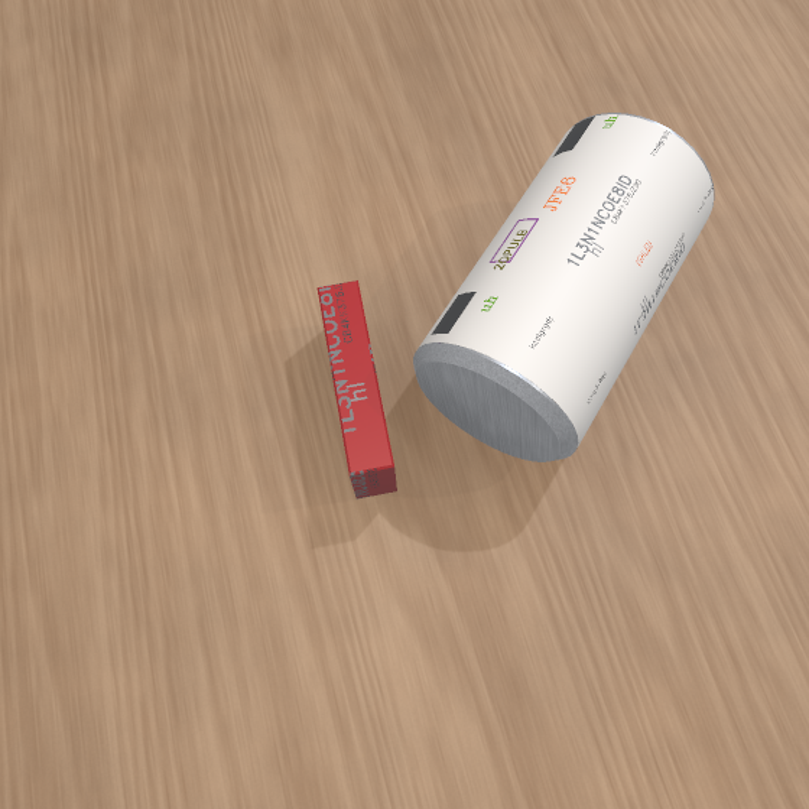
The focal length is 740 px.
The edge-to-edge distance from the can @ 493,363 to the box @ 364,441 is 1.4 cm.
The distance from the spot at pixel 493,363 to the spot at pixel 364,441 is 5.5 cm.
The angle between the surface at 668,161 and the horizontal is 19°.
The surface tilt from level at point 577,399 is 50°.
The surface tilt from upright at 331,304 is 90°.
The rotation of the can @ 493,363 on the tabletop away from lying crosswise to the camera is 58°.
